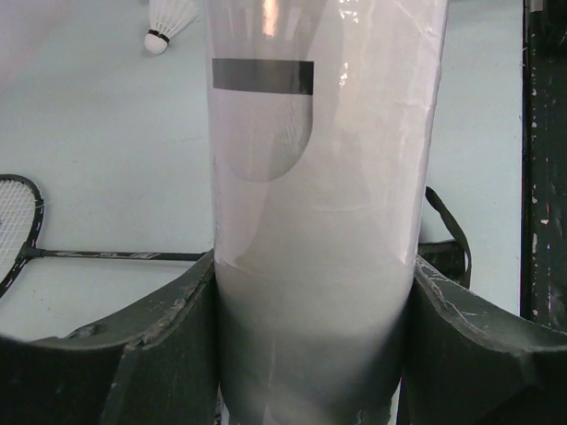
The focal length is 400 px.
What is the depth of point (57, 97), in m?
0.537
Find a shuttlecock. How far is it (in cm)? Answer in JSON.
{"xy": [173, 6], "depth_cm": 50.7}
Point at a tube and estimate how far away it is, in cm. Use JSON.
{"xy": [325, 50], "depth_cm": 7.3}
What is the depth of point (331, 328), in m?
0.091
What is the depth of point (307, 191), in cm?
8.1
